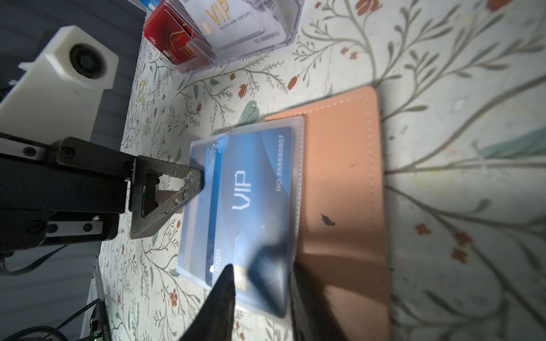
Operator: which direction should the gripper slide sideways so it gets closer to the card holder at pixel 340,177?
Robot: right
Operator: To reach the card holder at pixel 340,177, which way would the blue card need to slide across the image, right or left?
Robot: right
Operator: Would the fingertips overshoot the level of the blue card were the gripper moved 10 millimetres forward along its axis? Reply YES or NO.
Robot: NO
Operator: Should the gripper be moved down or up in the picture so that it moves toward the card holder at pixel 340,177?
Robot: up
